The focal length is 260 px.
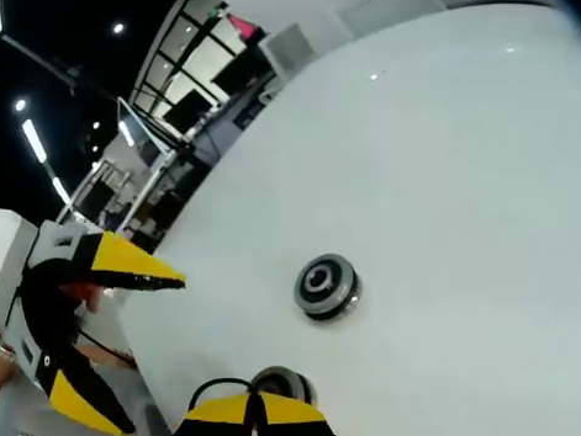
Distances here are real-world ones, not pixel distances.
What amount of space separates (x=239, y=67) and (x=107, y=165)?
3437 mm

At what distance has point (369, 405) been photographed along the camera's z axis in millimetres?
102

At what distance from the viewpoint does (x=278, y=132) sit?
1.714ft

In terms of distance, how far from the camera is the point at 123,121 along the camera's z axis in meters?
0.685

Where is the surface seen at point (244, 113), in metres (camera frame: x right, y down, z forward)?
(-0.356, -0.900, 2.075)

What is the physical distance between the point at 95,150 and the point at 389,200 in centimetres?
589.6

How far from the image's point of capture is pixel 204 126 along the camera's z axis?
90.32 inches

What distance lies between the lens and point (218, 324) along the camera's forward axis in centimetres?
22.3

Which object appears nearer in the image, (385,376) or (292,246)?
(385,376)

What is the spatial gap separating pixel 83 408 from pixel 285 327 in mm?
141

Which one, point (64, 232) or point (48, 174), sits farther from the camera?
point (48, 174)

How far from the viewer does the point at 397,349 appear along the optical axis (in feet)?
0.381

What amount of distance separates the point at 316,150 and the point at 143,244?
377.6 centimetres

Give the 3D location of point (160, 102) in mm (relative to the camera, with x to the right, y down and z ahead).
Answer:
(-2237, -2230, 4029)

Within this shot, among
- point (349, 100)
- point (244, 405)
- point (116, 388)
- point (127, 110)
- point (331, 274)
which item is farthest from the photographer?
point (127, 110)

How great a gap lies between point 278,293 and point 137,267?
12.9cm

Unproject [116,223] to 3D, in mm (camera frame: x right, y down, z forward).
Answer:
(-2487, -15, 3168)

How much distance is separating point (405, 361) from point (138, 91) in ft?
17.496

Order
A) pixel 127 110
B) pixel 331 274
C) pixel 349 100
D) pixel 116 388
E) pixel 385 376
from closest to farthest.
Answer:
pixel 385 376 → pixel 331 274 → pixel 116 388 → pixel 349 100 → pixel 127 110

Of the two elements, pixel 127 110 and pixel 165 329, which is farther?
pixel 127 110

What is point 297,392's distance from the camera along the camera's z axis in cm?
11.3

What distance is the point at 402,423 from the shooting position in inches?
3.37

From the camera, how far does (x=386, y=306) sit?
13.9 cm
